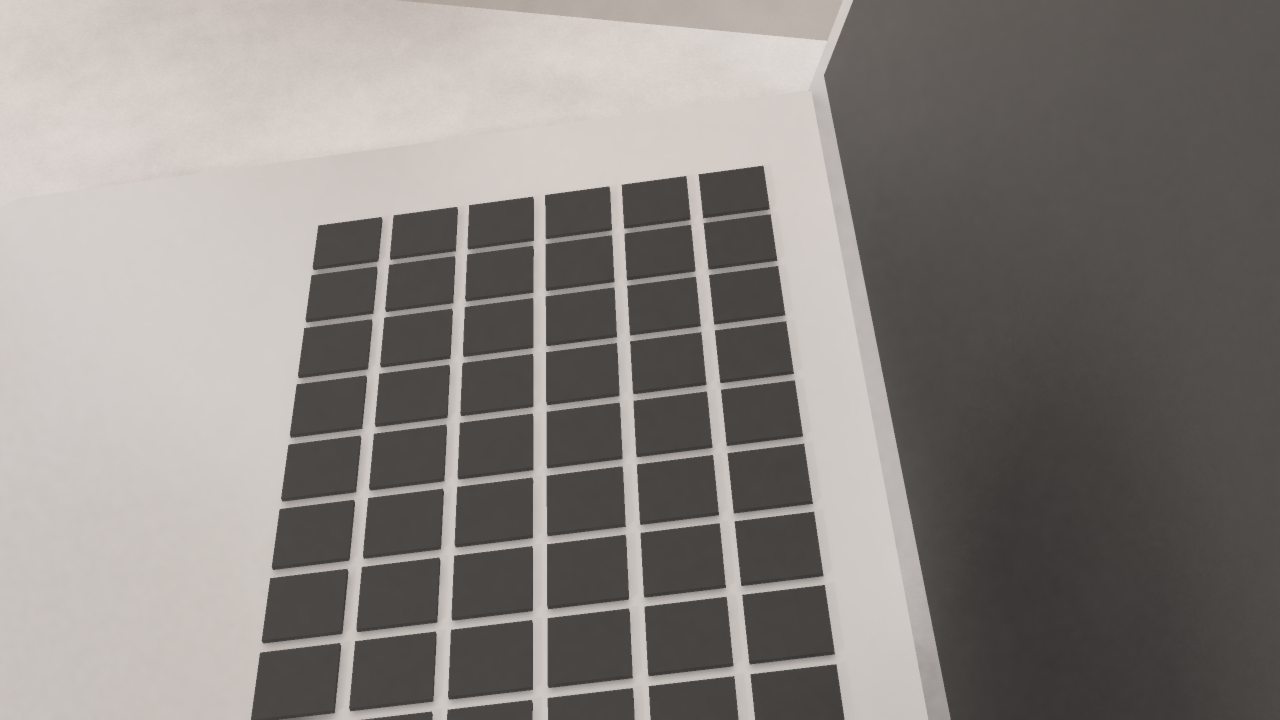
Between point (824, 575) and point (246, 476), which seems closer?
point (824, 575)

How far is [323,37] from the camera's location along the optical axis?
55.0cm

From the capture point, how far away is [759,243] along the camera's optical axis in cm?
43.4

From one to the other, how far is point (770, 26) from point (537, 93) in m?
0.112

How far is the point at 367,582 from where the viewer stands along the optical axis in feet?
1.230

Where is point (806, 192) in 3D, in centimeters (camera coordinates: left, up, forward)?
(-4.0, 4.0, 44.7)

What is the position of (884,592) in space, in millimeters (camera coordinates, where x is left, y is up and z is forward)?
(-47, -44, 356)

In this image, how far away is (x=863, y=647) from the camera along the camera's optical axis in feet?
1.140

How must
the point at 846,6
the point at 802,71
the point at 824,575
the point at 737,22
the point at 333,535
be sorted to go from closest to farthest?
the point at 824,575
the point at 333,535
the point at 846,6
the point at 802,71
the point at 737,22

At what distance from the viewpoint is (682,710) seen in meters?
0.342

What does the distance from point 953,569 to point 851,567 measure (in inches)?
1.30

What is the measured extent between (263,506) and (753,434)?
0.344 feet

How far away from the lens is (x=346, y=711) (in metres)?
0.353

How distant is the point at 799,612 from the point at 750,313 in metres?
0.086

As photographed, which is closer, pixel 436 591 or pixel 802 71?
pixel 436 591

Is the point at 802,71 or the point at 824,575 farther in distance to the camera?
the point at 802,71

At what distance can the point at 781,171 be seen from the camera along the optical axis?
45.4cm

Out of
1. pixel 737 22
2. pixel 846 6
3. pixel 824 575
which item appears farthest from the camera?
pixel 737 22

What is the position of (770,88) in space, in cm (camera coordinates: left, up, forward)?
(-3.5, 7.3, 50.1)

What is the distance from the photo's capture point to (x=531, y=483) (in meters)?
0.388

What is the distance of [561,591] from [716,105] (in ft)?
0.528

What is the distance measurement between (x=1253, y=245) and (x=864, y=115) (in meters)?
0.185

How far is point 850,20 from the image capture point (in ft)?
1.479
